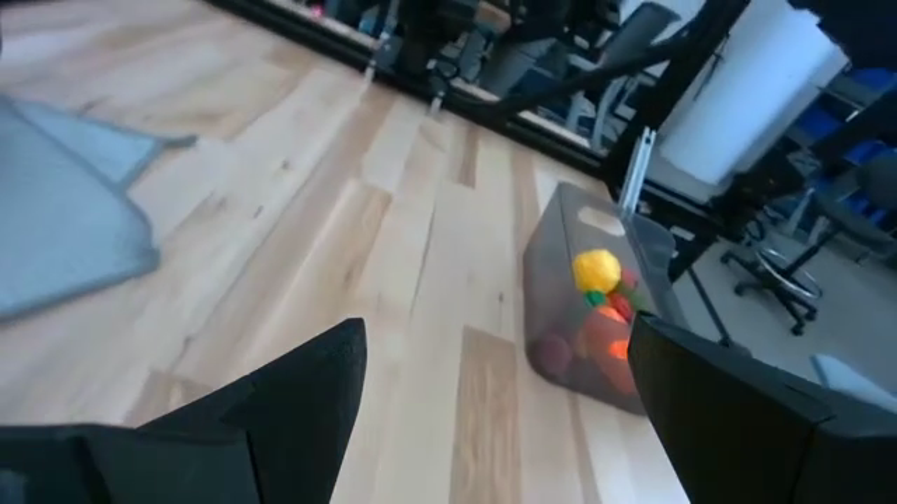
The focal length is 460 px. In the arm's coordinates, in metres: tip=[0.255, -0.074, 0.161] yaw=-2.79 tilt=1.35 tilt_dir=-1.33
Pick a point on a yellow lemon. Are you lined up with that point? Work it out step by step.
Yellow lemon: pixel (596, 265)
Spot straight below the gripper: below the picture
Gap right in the picture ≈ 0.188 m
Gap up in the picture ≈ 0.278 m
Picture right, in the arm's axes = (cos(yaw), sin(yaw)) = (cos(-2.79), sin(-2.79)) = (-0.939, -0.344)
Picture up, in the arm's axes = (-sin(yaw), cos(yaw)) = (0.344, -0.939)
Move = gap right × picture right + gap up × picture up = 0.188 × (-0.939, -0.344) + 0.278 × (0.344, -0.939) = (-0.081, -0.326) m
Goal = tip + move = (0.255, -0.074) + (-0.081, -0.326) = (0.174, -0.400) m
Length of the move = √((-0.081)² + (-0.326)²) = 0.336 m
Lined up (within 0.02 m)? 0.336 ≥ 0.02, so no
